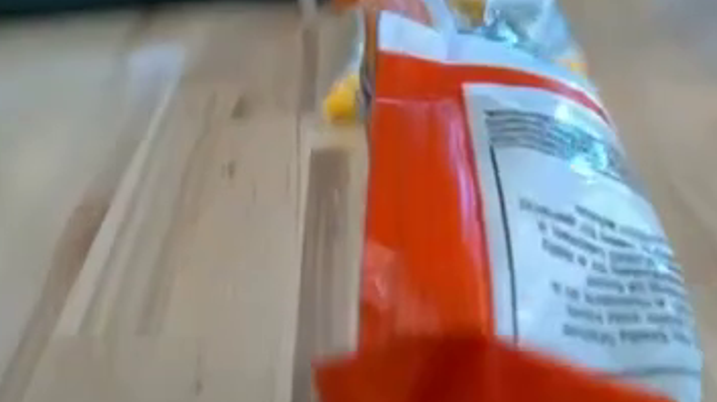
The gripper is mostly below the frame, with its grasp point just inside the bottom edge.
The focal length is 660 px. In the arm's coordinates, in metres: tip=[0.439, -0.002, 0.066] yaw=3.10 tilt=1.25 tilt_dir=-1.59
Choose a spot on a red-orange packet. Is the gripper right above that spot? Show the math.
Red-orange packet: pixel (500, 260)
Where the gripper would land: (517, 391)
Error right in the picture: about -0.003 m
Error up in the picture: about -0.021 m, ignoring height (the point only appears above the landing spot because of the viewpoint)
Picture right, in the arm's axes = (cos(yaw), sin(yaw)) = (cos(3.10), sin(3.10)) = (-0.999, 0.042)
Picture up, in the arm's axes = (-sin(yaw), cos(yaw)) = (-0.042, -0.999)
Move = error right * picture right + error up * picture up = -0.003 * (-0.999, 0.042) + (-0.021) * (-0.042, -0.999) = (0.004, 0.021) m
Goal = tip + move = (0.439, -0.002) + (0.004, 0.021) = (0.443, 0.019) m
Distance to move = sqrt(0.004^2 + 0.021^2) = 0.021 m
Lined up (within 0.02 m)? 0.021 >= 0.02, so no
